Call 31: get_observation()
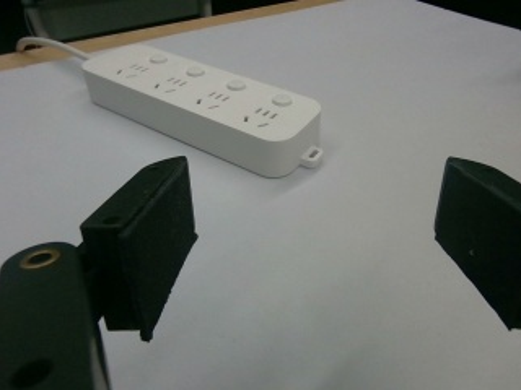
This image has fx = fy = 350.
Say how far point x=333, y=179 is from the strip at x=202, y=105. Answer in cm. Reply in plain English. approx 11.0 centimetres
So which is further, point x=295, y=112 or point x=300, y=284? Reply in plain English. point x=295, y=112
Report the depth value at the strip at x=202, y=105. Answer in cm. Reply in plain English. It's about 26.3 centimetres away.
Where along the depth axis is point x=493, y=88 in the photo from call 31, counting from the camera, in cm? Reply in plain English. It's about 35.8 centimetres away.
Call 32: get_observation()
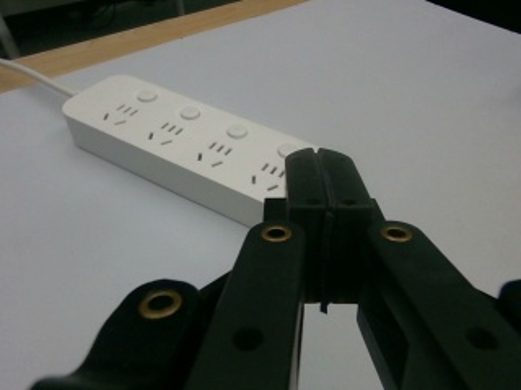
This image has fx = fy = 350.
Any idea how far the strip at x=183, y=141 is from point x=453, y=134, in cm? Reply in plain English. approx 24.9 centimetres
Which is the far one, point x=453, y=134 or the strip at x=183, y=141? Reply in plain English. That's point x=453, y=134.
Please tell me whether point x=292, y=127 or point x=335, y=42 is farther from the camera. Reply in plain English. Looks like point x=335, y=42.
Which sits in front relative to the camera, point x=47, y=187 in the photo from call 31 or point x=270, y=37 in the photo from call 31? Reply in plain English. It's point x=47, y=187 in the photo from call 31.
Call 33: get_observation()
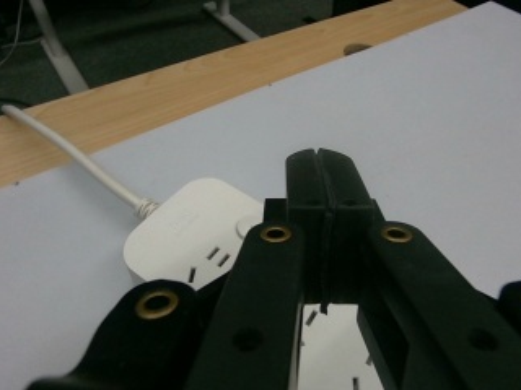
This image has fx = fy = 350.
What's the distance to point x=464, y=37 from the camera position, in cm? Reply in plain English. 40.0 centimetres, roughly.
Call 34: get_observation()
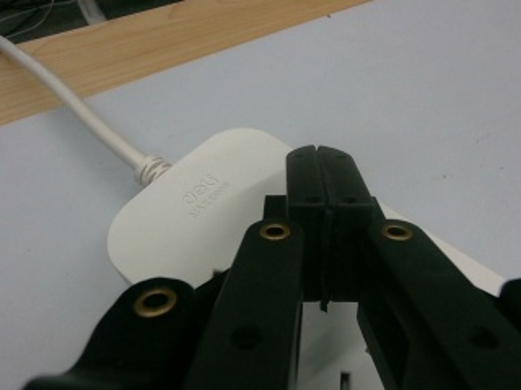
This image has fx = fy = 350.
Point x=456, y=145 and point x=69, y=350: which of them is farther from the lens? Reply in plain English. point x=456, y=145
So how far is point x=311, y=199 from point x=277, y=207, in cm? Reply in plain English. Roughly 1.3 centimetres in a straight line.
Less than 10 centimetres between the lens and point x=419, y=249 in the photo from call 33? Yes
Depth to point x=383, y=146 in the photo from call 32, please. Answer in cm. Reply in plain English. Roughly 30.9 centimetres.
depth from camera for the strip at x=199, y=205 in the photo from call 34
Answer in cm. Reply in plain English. About 11.3 centimetres.
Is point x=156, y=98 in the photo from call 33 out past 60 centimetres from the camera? No
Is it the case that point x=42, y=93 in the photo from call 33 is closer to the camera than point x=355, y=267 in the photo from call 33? No
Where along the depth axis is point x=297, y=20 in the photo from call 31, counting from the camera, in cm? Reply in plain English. I'd estimate 51.1 centimetres.
